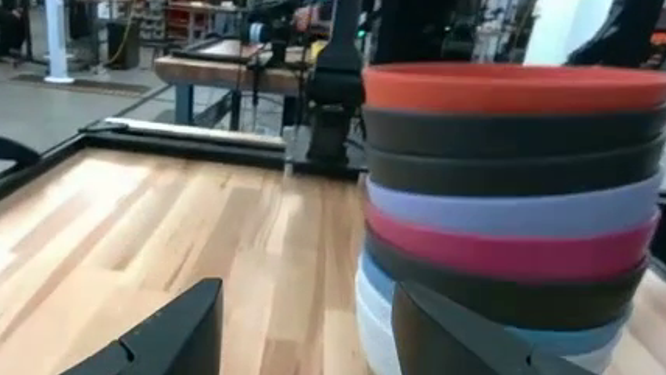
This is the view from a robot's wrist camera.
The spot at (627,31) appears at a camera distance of 69 cm.
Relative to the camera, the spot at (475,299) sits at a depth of 24 cm.
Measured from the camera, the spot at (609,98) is 22 cm away.
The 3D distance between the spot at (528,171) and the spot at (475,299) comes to 6 cm.
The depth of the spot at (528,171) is 23 cm.
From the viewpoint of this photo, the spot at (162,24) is 530 cm away.
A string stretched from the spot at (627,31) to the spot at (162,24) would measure 533 cm.
